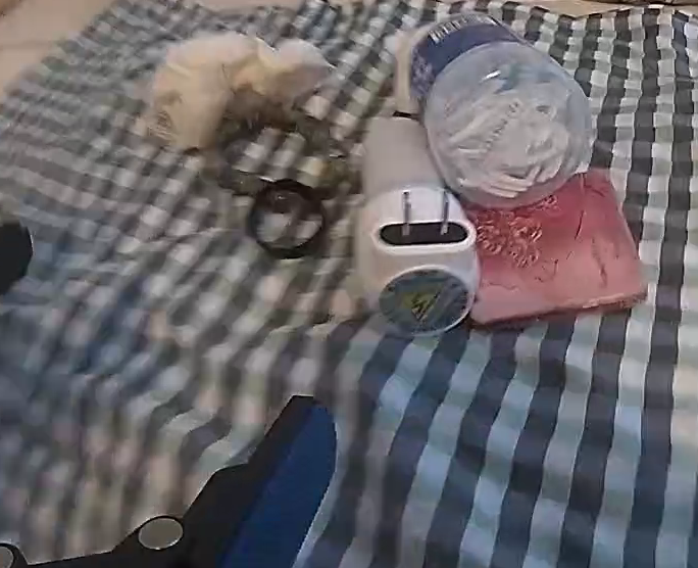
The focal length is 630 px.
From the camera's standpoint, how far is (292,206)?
292 mm

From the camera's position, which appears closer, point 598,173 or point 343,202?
point 598,173

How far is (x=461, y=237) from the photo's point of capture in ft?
0.668

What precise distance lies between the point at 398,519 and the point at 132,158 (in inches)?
10.18

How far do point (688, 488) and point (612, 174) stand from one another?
147 mm

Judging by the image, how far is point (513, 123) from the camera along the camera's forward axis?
0.226 m

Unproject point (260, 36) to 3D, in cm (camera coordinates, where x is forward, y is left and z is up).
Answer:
(42.4, 7.0, 17.2)

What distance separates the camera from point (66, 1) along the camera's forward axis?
0.612 m

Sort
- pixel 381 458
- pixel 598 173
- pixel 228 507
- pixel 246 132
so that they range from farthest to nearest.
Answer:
pixel 246 132 → pixel 598 173 → pixel 381 458 → pixel 228 507

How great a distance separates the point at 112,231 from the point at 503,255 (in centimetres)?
19.7

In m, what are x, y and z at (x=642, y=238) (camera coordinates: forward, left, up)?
(0.228, -0.115, 0.017)

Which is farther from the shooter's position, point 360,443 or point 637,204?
point 637,204

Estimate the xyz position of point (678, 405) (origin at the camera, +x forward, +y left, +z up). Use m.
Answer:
(0.178, -0.102, -0.040)

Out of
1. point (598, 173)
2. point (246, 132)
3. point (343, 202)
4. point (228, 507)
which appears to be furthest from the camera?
point (246, 132)

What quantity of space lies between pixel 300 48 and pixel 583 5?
197 mm

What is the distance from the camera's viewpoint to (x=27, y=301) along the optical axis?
28.9 cm

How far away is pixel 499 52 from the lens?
0.221 metres

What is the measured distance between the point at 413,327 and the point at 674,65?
21.2cm

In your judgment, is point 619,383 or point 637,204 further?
point 637,204

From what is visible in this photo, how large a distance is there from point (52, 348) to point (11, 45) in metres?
0.462

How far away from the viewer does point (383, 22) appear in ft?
1.226

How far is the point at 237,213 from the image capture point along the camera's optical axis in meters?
0.297

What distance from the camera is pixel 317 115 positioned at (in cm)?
33.5
